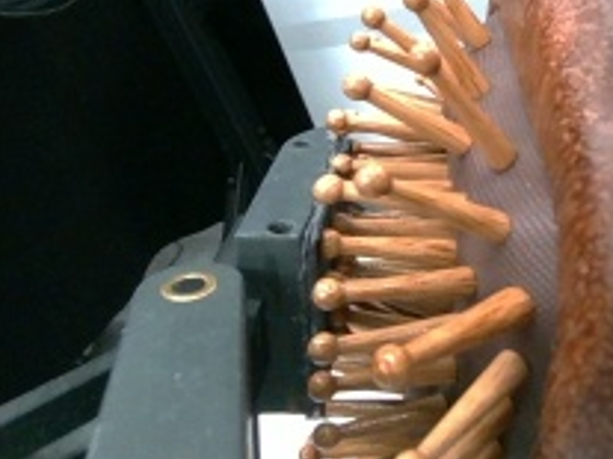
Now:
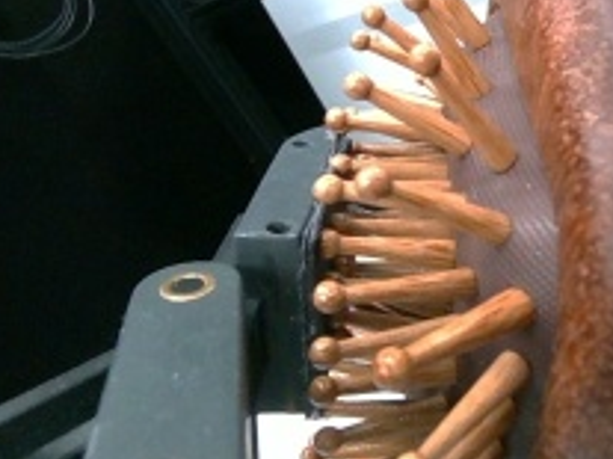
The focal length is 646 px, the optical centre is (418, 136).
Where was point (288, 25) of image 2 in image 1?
[284, 22]
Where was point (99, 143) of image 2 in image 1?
[74, 111]
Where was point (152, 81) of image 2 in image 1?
[136, 55]
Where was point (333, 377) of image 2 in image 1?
moved
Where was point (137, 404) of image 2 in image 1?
on the gripper
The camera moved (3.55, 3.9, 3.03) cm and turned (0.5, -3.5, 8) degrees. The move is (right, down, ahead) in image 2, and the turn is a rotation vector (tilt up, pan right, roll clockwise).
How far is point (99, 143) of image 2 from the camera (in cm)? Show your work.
Same point in image 1: (74, 111)
Lens distortion: small
With the camera's turn undone = (74, 111) rotated by (-0.5, 3.5, -8) degrees = (123, 161)
Shift in x = 123 - 99 = 24 px
Pixels from centre = 123 - 418 = -295 px
Depth = (focal length · move right - pixels from centre · move ahead) / shift = (646 · 3.55 - (-295) · 3.03) / 24 = (2293.3 - (-893.85)) / 24 = 3187.15 / 24 = 132.8 cm
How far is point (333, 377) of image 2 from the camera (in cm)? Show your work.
Same point in image 1: it moved, so can't triangulate
Depth by eye ≈ 8.3 cm
